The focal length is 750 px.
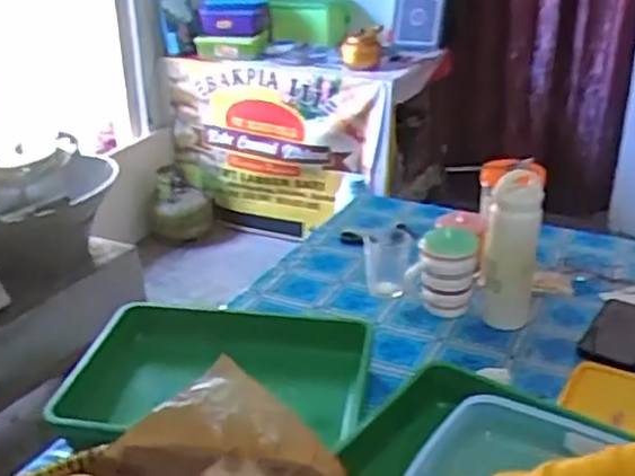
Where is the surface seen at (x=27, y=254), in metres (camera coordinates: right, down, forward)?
(-0.647, 0.037, 1.638)

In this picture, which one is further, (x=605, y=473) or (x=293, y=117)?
(x=293, y=117)

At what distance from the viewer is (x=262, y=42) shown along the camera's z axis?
2622 millimetres

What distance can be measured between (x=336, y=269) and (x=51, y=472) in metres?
0.655

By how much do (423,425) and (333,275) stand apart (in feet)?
1.293

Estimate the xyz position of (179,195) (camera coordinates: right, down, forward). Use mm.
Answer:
(-529, -163, 2847)

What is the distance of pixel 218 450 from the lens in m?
0.648

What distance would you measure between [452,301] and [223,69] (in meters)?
1.829

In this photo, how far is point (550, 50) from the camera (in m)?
2.764

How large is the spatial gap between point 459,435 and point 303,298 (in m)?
0.417

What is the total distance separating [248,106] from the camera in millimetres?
2603

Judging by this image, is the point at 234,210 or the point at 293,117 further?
the point at 234,210

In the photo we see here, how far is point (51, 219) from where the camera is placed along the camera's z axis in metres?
1.663

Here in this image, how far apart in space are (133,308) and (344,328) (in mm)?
285

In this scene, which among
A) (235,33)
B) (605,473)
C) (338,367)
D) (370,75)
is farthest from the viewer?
(235,33)

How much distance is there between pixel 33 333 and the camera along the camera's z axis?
1586 mm

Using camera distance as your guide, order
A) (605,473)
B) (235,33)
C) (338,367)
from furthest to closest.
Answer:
(235,33)
(338,367)
(605,473)

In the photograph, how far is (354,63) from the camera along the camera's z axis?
8.056 feet

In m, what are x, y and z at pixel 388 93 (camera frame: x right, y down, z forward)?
(0.225, -0.461, 2.386)

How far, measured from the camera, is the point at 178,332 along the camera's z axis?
3.239 ft

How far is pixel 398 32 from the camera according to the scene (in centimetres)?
268.7

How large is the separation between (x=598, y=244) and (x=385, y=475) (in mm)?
646

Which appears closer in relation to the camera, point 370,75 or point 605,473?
point 605,473
